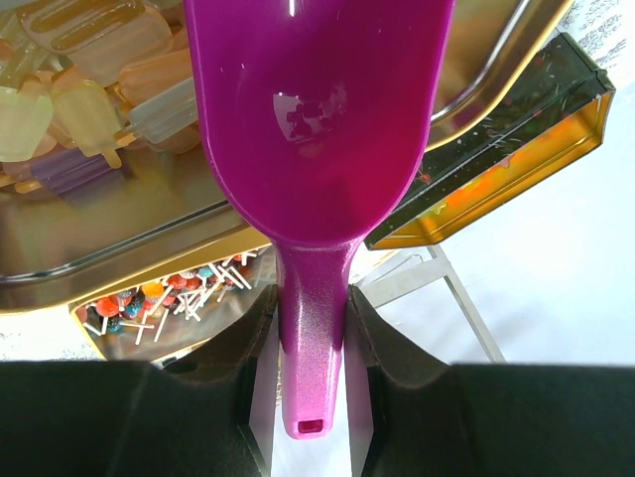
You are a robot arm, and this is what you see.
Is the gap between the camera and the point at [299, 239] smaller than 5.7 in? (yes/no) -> yes
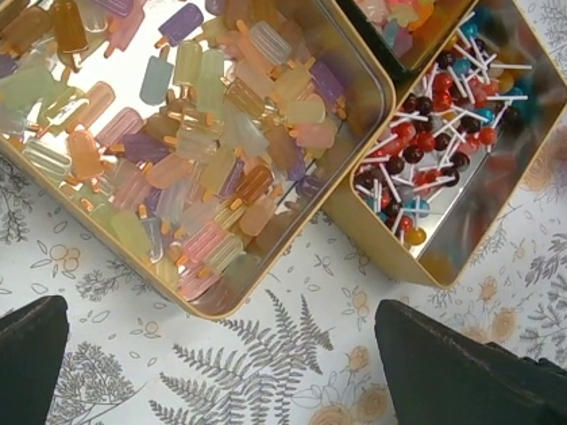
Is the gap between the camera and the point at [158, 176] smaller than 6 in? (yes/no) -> no
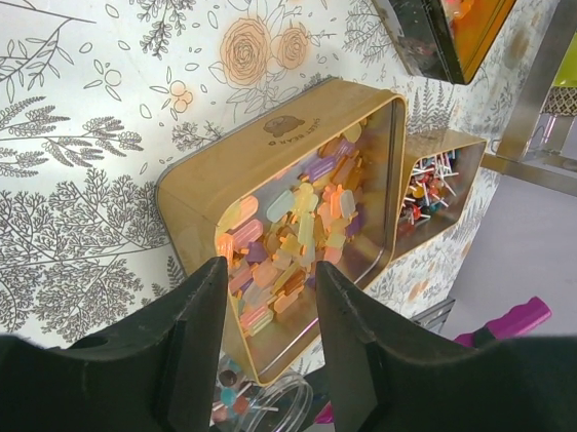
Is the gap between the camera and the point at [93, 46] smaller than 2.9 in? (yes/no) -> no
